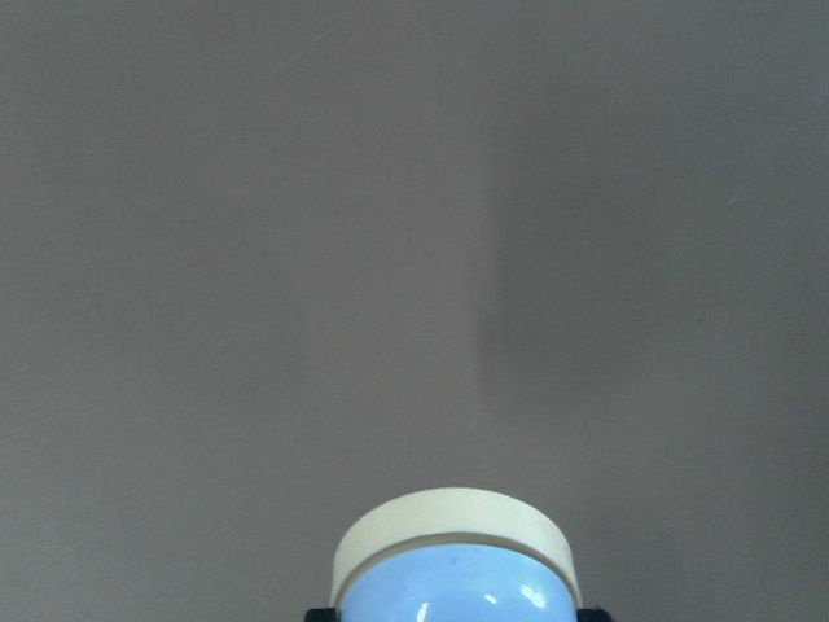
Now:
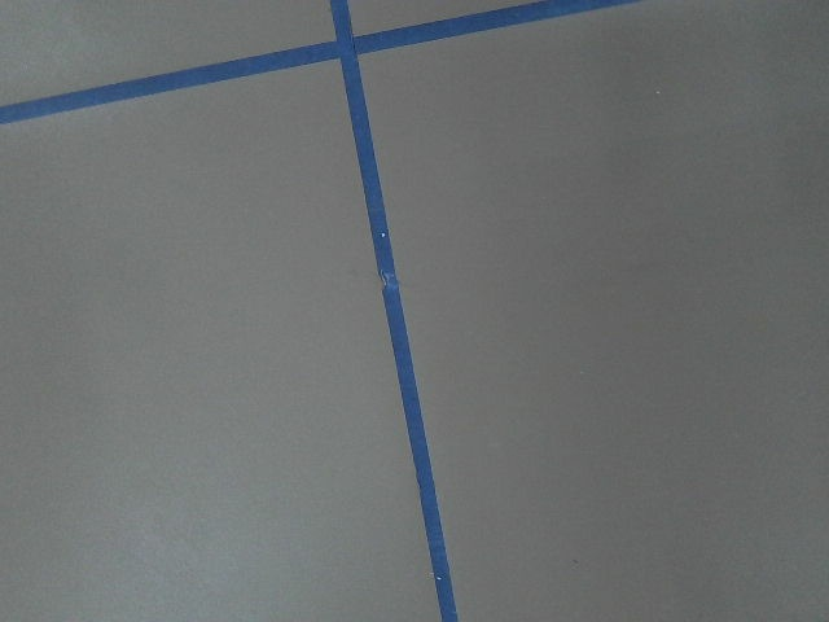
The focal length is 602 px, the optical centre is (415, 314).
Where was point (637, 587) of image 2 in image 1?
out of view
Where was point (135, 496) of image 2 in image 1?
out of view
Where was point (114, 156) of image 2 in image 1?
out of view
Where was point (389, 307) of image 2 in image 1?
out of view
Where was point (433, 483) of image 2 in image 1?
out of view
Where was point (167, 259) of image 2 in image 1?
out of view
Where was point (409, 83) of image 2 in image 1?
out of view
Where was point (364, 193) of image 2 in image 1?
out of view
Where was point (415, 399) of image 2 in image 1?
out of view
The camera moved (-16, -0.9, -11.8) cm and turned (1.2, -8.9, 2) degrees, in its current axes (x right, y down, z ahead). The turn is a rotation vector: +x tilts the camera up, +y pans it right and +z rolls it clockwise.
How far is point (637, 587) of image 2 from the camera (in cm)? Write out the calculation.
In image 1: out of view, so can't triangulate
Estimated depth ≈ 37.7 cm
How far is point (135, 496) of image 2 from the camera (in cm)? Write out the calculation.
In image 1: out of view, so can't triangulate
Estimated depth ≈ 37.9 cm
